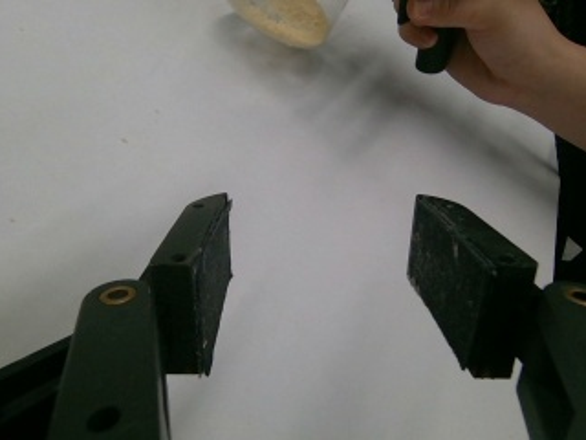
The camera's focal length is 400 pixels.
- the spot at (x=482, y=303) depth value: 2.9 in
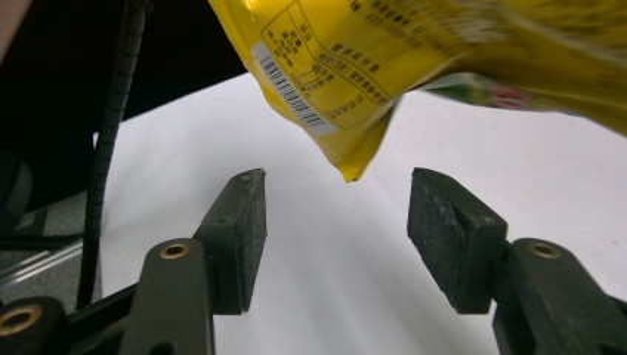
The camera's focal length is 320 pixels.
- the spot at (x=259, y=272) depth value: 7.7 in
